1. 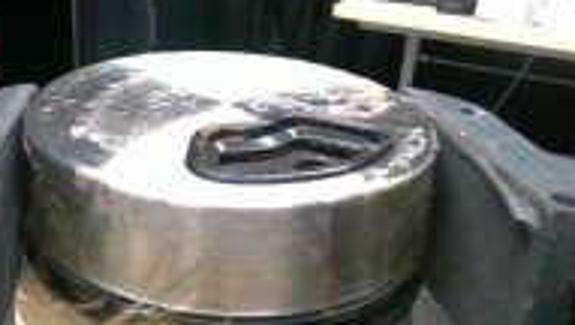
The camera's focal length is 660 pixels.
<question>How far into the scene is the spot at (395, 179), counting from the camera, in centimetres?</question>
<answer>Approximately 8 centimeters</answer>
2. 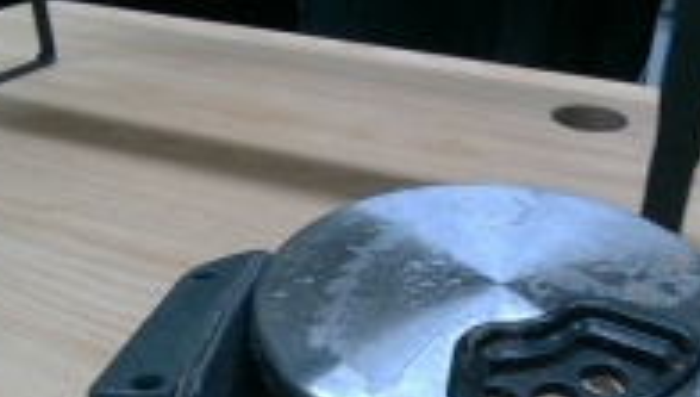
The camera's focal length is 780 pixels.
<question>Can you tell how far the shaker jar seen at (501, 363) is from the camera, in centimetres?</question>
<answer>Approximately 7 centimeters</answer>
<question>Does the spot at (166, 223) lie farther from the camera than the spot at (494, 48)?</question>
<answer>No</answer>
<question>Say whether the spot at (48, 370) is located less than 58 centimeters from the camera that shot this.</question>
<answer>Yes</answer>
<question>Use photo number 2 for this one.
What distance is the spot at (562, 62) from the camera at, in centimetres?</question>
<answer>Approximately 214 centimeters</answer>
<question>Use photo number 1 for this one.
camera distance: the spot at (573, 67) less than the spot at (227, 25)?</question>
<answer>Yes</answer>
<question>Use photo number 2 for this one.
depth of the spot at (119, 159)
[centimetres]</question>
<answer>Approximately 44 centimeters</answer>
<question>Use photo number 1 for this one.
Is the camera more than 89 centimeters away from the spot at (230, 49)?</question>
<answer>Yes</answer>
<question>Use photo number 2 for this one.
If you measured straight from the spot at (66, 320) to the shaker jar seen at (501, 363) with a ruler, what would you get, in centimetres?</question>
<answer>Approximately 26 centimeters</answer>
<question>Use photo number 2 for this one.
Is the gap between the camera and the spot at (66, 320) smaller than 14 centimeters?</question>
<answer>No</answer>
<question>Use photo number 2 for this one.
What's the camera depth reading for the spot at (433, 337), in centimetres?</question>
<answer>Approximately 8 centimeters</answer>
